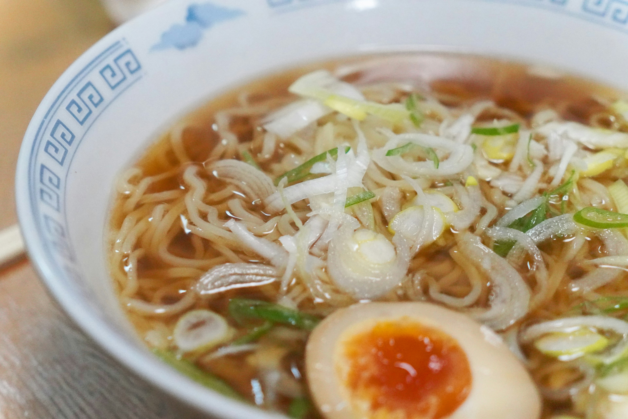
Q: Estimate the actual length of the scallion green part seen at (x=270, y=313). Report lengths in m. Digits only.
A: 0.020
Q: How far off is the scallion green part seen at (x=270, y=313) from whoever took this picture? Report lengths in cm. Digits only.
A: 14.9
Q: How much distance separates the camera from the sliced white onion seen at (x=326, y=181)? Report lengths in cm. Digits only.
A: 17.0
